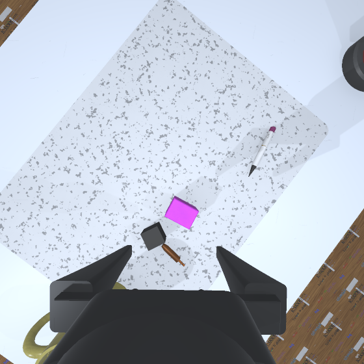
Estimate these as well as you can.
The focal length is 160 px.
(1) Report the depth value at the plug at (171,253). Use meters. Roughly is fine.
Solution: Measured from the camera, the plug at (171,253) is 0.25 meters away.
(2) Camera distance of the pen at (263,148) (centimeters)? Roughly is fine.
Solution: From the lens, the pen at (263,148) is about 26 centimeters away.
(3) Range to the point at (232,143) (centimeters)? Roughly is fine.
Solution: The point at (232,143) lies at roughly 27 centimeters from the camera.
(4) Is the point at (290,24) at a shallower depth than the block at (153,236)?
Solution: nope
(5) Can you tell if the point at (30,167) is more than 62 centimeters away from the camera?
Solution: nope
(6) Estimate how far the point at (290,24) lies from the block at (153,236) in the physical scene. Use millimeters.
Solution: Between the block at (153,236) and the point at (290,24), the distance is 418 millimeters.
